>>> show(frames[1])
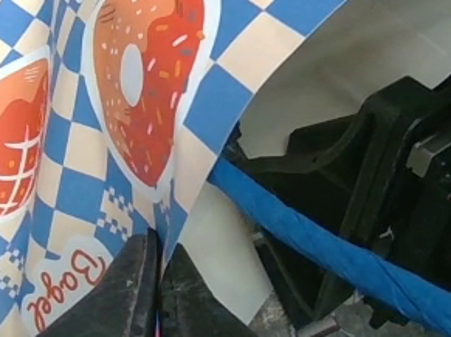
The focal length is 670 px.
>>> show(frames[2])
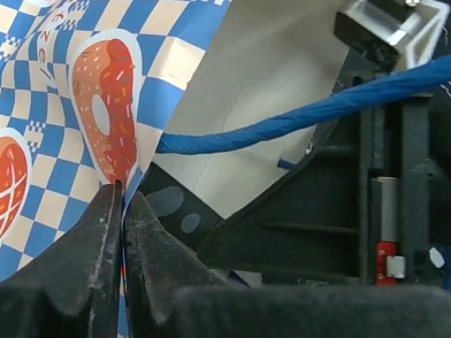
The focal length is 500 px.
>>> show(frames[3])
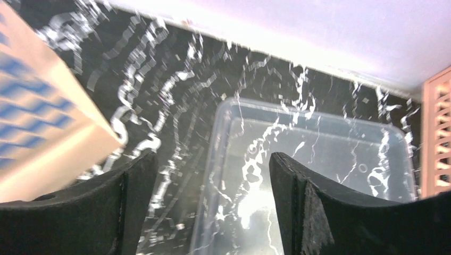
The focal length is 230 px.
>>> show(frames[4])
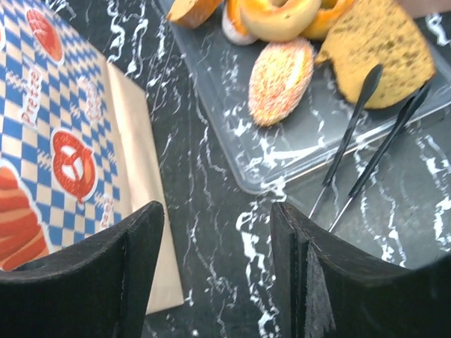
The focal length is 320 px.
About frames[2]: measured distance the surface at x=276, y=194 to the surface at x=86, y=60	13.3 centimeters
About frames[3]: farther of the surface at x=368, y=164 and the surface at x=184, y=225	the surface at x=368, y=164
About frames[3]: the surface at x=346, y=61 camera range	33.1 centimeters
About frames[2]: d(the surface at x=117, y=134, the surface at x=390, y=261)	14.4 centimeters
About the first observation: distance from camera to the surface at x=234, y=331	9.0 centimeters
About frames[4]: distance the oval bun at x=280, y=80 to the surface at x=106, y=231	27.4 centimeters
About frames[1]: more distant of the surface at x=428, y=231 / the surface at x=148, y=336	the surface at x=428, y=231
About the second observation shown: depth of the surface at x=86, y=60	15.5 centimeters
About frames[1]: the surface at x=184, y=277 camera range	11.3 centimeters
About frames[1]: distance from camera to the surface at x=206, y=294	10.2 centimeters
